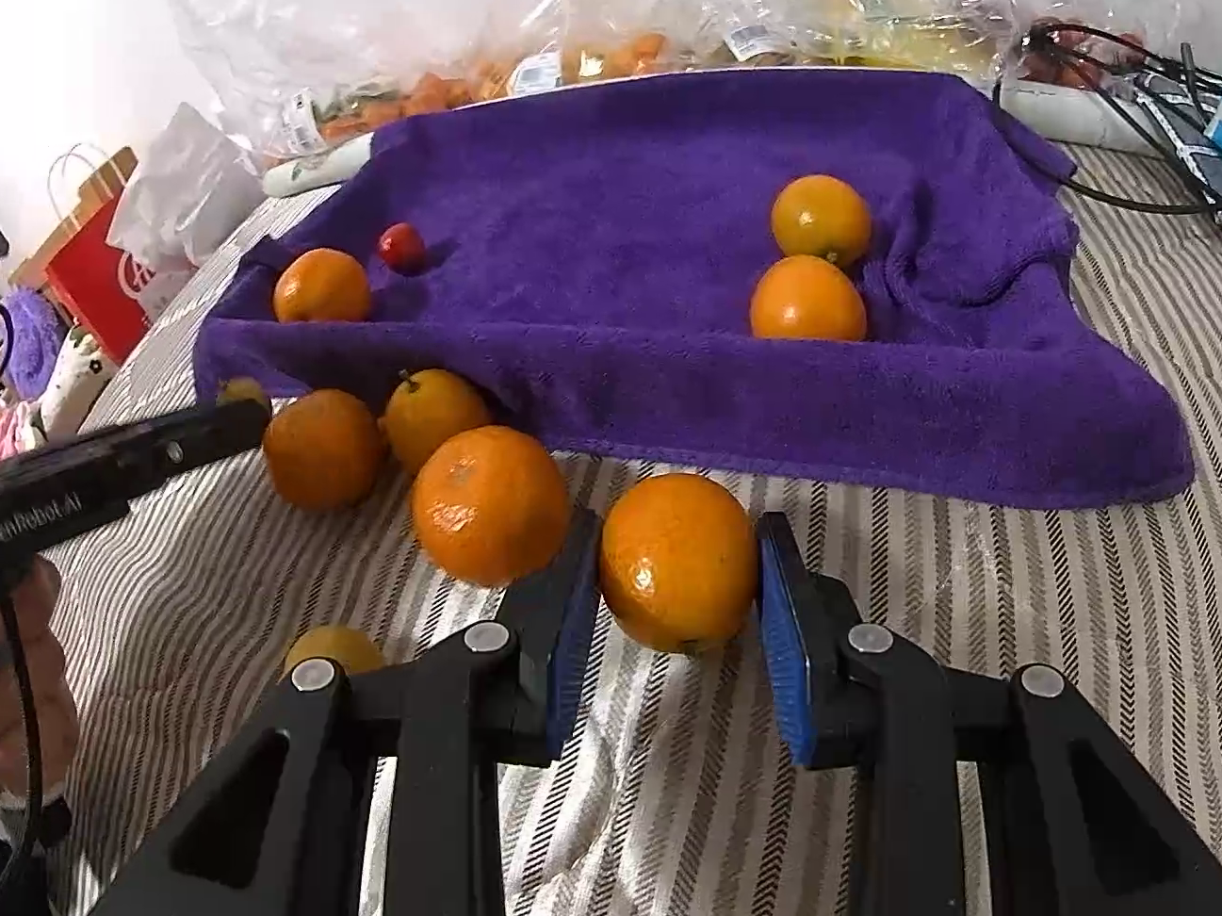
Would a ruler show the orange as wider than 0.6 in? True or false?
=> True.
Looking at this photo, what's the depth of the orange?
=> Approximately 3.9 in.
